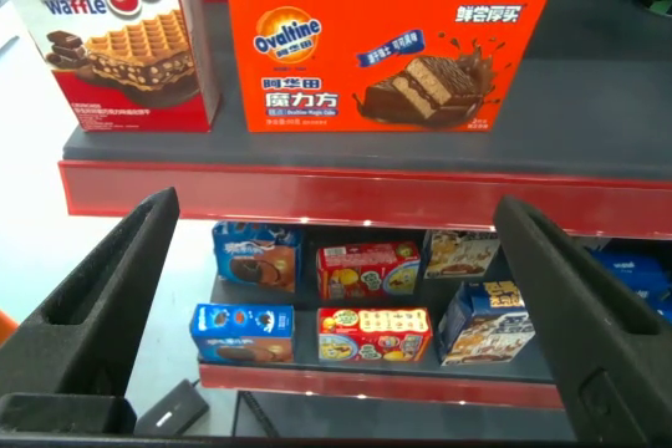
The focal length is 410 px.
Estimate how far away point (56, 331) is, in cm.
7.7
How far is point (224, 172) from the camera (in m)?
0.263
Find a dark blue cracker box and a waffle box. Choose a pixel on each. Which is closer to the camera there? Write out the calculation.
Dark blue cracker box: pixel (238, 331), depth: about 51.9 cm
Waffle box: pixel (122, 47), depth: about 23.6 cm
Depths: 23.6 < 51.9
Closer: waffle box
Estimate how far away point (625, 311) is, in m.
0.084
